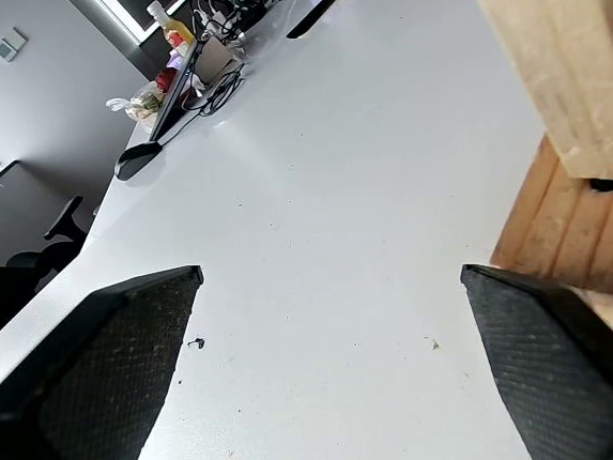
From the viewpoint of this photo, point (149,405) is seven centimetres away.
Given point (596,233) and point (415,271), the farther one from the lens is point (415,271).
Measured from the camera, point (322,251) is nineteen centimetres away.
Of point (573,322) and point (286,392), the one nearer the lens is point (573,322).
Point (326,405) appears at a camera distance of twelve centimetres.
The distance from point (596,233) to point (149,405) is thirteen centimetres.
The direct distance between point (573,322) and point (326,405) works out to ten centimetres.
